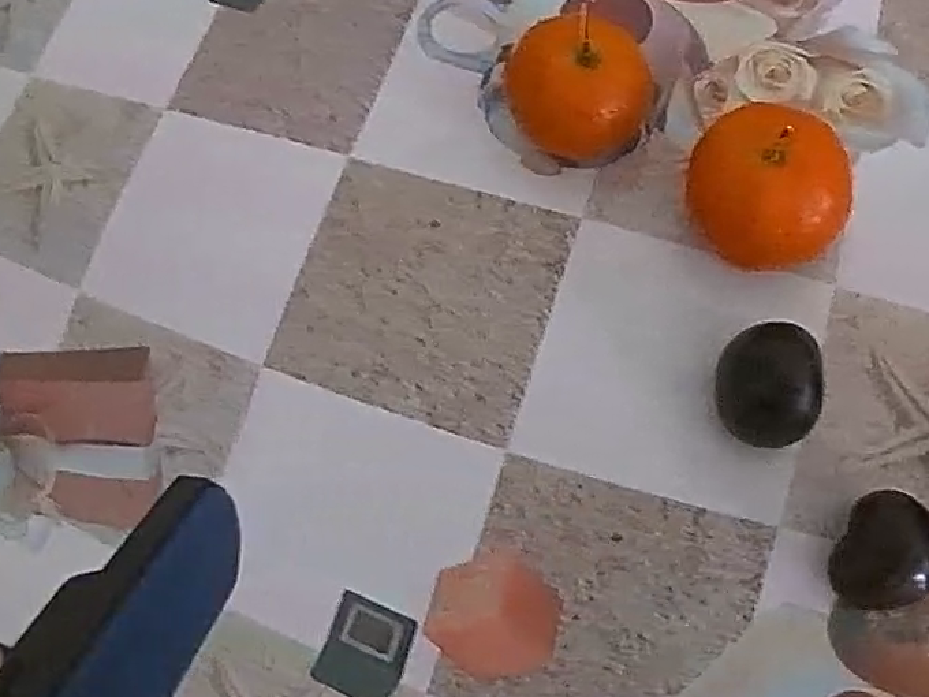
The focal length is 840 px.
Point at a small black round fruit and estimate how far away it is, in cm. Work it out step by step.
Pixel: (772, 364)
Endpoints: (769, 323), (769, 447)
Size in pixels = 447 − 323 = 124 px
True size ≈ 2.8 cm
Depth = focal length × true size ÷ size in pixels = 840 × 2.8 ÷ 124 = 19.0 cm
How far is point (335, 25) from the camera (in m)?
0.24
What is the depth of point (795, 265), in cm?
21.0
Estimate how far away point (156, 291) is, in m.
0.21
